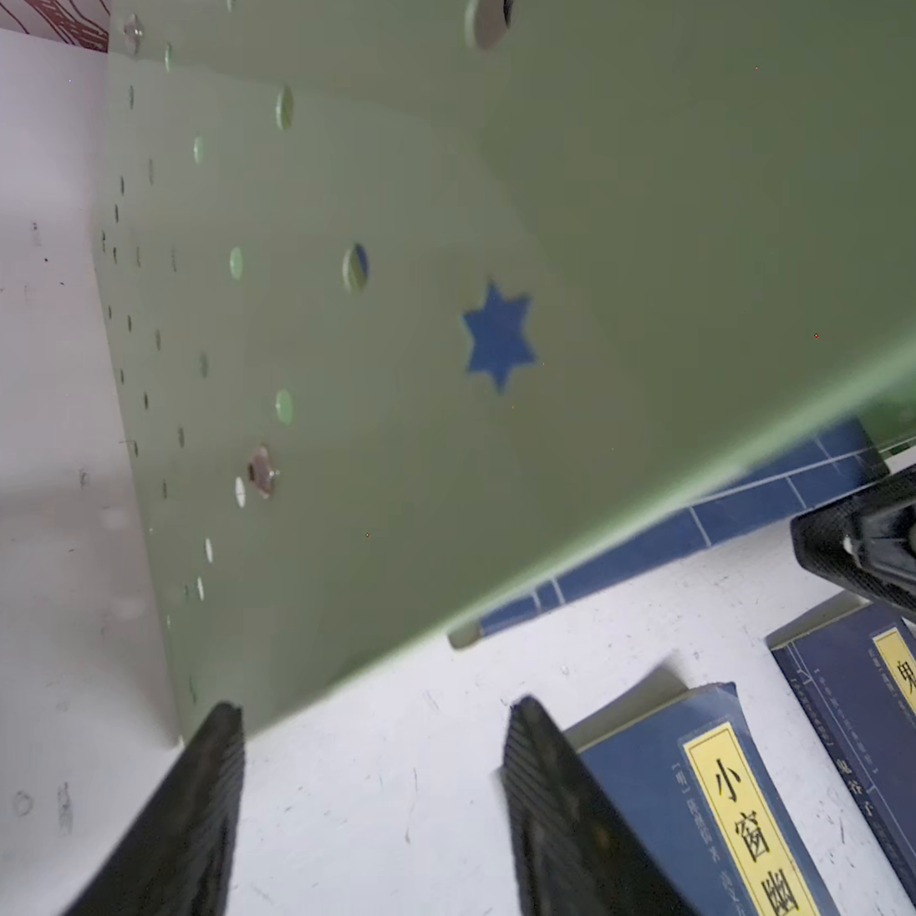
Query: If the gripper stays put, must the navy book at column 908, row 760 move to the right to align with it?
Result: No
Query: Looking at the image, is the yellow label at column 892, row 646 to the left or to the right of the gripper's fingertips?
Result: right
